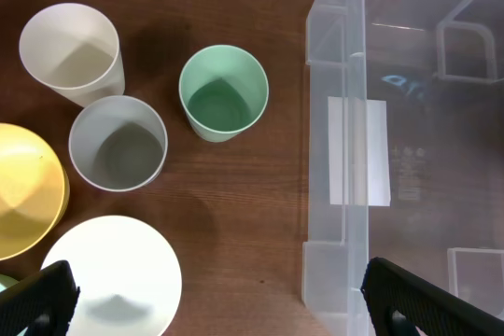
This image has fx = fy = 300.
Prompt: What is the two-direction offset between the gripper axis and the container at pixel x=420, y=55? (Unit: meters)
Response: Right by 0.249 meters / up by 0.034 meters.

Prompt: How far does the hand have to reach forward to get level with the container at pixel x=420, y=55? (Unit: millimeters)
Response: ~332 millimeters.

